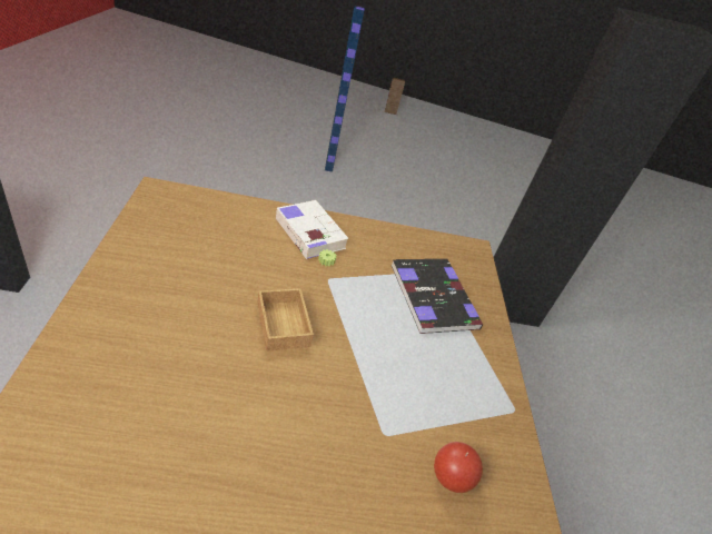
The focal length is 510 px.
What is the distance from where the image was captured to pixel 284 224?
1335mm

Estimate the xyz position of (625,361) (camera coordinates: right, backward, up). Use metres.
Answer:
(1.339, -2.547, -0.467)

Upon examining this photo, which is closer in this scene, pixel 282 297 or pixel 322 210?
pixel 282 297

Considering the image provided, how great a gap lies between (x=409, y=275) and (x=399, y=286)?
0.127 feet

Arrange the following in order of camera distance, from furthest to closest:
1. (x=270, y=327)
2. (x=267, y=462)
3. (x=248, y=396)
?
(x=270, y=327) → (x=248, y=396) → (x=267, y=462)

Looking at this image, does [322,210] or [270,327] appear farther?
[322,210]

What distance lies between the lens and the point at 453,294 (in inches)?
49.53

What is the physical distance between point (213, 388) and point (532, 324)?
1.998 meters

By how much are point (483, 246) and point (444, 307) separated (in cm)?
33.1

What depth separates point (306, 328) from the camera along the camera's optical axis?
1085 millimetres

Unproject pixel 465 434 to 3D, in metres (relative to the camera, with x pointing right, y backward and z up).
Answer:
(0.212, -0.992, -0.324)

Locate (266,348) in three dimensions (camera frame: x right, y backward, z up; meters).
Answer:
(-0.182, -1.043, -0.166)

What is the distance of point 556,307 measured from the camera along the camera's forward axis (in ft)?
9.011

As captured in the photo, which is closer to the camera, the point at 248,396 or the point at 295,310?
the point at 248,396

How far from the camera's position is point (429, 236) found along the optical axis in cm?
145.0

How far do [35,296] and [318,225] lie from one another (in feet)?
4.896

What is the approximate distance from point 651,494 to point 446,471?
1627mm

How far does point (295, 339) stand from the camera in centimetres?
104.4

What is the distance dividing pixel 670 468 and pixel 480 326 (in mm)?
1530

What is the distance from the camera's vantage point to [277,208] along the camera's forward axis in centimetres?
134.8

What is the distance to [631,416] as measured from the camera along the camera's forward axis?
7.511 feet

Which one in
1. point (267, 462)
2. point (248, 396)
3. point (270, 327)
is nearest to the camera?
point (267, 462)

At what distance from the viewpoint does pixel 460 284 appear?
129.1cm
